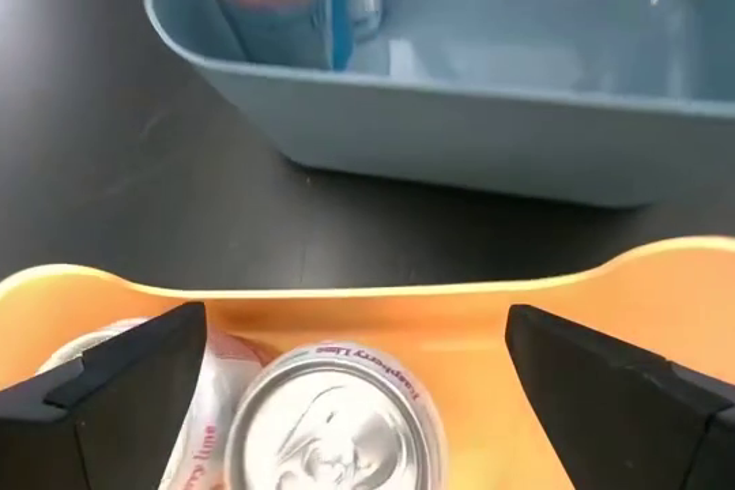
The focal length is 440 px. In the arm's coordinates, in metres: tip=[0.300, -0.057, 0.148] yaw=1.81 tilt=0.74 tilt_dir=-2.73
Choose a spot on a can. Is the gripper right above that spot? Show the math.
Can: at (345, 421)
Spot straight below the gripper: (377, 378)
Error right in the picture ≈ -0.006 m
Error up in the picture ≈ -0.022 m
Picture right, in the arm's axes = (cos(yaw), sin(yaw)) = (cos(1.81), sin(1.81)) = (-0.237, 0.972)
Picture up, in the arm's axes = (-sin(yaw), cos(yaw)) = (-0.972, -0.237)
Move = error right × picture right + error up × picture up = -0.006 × (-0.237, 0.972) + (-0.022) × (-0.972, -0.237) = (0.023, -0.001) m
Goal = tip + move = (0.300, -0.057) + (0.023, -0.001) = (0.323, -0.058) m
Length of the move = √(0.023² + (-0.001)²) = 0.023 m
Lined up (within 0.02 m)? 0.023 ≥ 0.02, so no
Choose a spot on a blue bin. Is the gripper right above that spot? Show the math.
Blue bin: at (553, 100)
Spot straight below the gripper: (377, 378)
Error right in the picture ≈ 0.060 m
Error up in the picture ≈ 0.067 m
Picture right, in the arm's axes = (cos(yaw), sin(yaw)) = (cos(1.81), sin(1.81)) = (-0.237, 0.972)
Picture up, in the arm's axes = (-sin(yaw), cos(yaw)) = (-0.972, -0.237)
Move = error right × picture right + error up × picture up = 0.060 × (-0.237, 0.972) + 0.067 × (-0.972, -0.237) = (-0.079, 0.042) m
Goal = tip + move = (0.300, -0.057) + (-0.079, 0.042) = (0.221, -0.015) m
Length of the move = √((-0.079)² + 0.042²) = 0.089 m
Lined up (within 0.02 m)? 0.089 ≥ 0.02, so no
